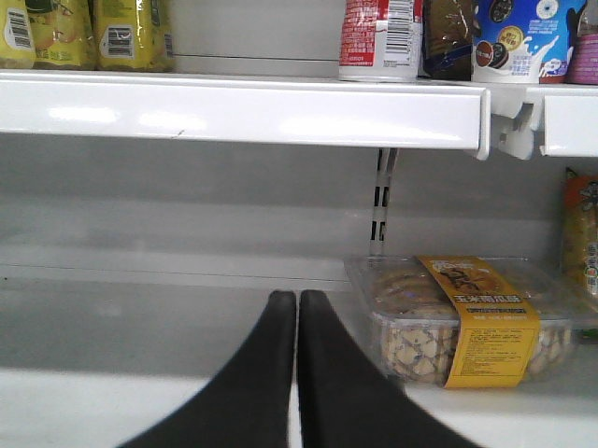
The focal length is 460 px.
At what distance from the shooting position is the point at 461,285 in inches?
18.17

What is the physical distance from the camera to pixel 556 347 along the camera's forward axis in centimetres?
43.5

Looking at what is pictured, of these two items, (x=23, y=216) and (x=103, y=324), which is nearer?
(x=103, y=324)

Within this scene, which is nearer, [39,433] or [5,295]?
[39,433]

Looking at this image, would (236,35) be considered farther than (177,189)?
No

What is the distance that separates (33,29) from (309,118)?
273 mm

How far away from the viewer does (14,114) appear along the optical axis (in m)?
0.244

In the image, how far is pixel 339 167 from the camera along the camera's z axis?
0.590 meters

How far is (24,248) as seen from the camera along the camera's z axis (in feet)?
2.141

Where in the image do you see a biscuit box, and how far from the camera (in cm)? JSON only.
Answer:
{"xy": [454, 318], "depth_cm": 41.1}

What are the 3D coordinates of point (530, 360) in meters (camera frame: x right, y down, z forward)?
(0.217, 0.143, 0.436)

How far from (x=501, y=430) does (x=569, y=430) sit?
0.200ft

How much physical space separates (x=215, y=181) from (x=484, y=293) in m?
0.351

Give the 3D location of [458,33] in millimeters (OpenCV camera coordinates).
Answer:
(152, -168, 443)

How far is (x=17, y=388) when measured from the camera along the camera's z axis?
0.440 meters

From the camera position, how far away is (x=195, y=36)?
0.549 meters

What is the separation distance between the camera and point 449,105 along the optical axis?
235 mm

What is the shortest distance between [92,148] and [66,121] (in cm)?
39.5
